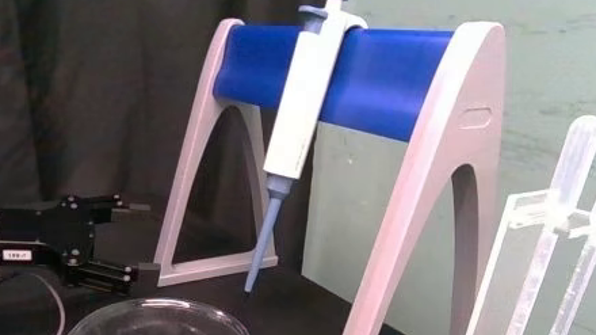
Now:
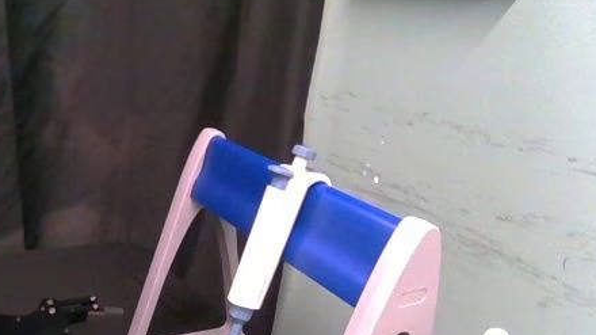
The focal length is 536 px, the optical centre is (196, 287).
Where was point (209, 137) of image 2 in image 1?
[228, 26]
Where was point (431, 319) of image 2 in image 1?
[496, 151]
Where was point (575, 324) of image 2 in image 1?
out of view
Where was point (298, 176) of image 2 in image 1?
[333, 19]
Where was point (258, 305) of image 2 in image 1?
[296, 174]
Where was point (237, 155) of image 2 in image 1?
[261, 33]
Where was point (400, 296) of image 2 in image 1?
[462, 112]
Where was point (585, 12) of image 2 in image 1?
out of view
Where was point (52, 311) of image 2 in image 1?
[73, 206]
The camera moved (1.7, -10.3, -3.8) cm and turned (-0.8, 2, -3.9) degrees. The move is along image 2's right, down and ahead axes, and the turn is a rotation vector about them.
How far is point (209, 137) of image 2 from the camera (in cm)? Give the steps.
In image 1: (228, 26)
Lens distortion: small
With the camera's turn undone = (228, 26) rotated by (0.8, -2, 3.9) degrees = (227, 19)
Disparity in y = 19 − 137 = -118 px
Pixels from centre = 19 − 287 = -268 px
Depth = (focal length × move down − pixels from centre × move ahead) ÷ disparity = (536 × (-10.3) − (-268) × (-3.8)) ÷ (-118) = (-5520.8 − 1018.4) ÷ (-118) = -6539.2 ÷ (-118) = 55.4 cm
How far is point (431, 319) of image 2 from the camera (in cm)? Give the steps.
In image 1: (496, 151)
Lens distortion: small
With the camera's turn undone = (496, 151) rotated by (0.8, -2, 3.9) degrees = (481, 165)
Disparity in y = 165 − 319 = -154 px
Pixels from centre = 165 − 287 = -122 px
Depth = (focal length × move down − pixels from centre × move ahead) ÷ disparity = (536 × (-10.3) − (-122) × (-3.8)) ÷ (-154) = (-5520.8 − 463.6) ÷ (-154) = -5984.4 ÷ (-154) = 38.9 cm
